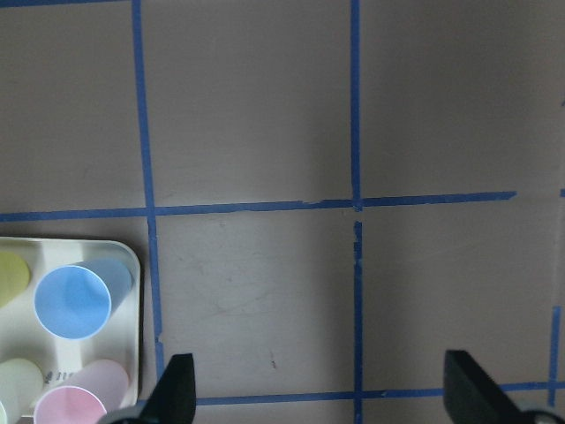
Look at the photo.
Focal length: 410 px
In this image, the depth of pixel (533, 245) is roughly 48.1cm.
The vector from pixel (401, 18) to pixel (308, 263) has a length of 29.1cm.
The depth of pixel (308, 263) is 48.2cm.
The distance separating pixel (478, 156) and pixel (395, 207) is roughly 11.0cm.
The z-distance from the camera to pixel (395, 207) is 47.4cm.
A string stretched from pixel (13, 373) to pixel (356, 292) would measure 39.9cm.
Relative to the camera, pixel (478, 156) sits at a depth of 46.7cm.
